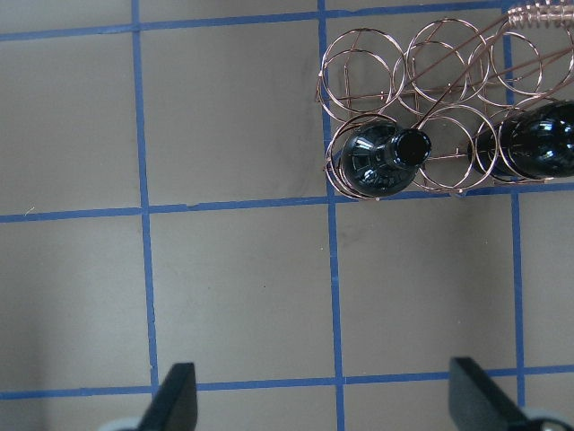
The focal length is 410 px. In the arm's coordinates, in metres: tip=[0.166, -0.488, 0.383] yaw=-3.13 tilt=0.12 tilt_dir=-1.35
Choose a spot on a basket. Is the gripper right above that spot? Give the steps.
Basket: at (430, 100)
Spot straight below the gripper: (307, 267)
Error right in the image ≈ 0.154 m
Error up in the image ≈ 0.207 m
Image right, in the arm's axes = (cos(yaw), sin(yaw)) = (cos(-3.13), sin(-3.13)) = (-1.000, -0.012)
Image up, in the arm's axes = (-sin(yaw), cos(yaw)) = (0.012, -1.000)
Move = error right × image right + error up × image up = 0.154 × (-1.000, -0.012) + 0.207 × (0.012, -1.000) = (-0.152, -0.209) m
Goal = tip + move = (0.166, -0.488) + (-0.152, -0.209) = (0.014, -0.697) m
Length of the move = √((-0.152)² + (-0.209)²) = 0.258 m
Lined up (within 0.02 m)? 0.258 ≥ 0.02, so no
